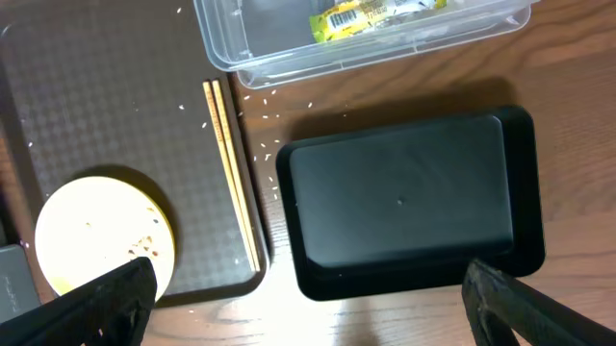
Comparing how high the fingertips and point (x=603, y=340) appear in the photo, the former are higher.
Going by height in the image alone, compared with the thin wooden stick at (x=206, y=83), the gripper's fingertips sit lower.
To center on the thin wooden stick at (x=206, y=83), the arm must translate left.
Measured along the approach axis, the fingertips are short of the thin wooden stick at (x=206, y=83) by 12.1in.
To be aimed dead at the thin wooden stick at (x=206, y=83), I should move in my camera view up.
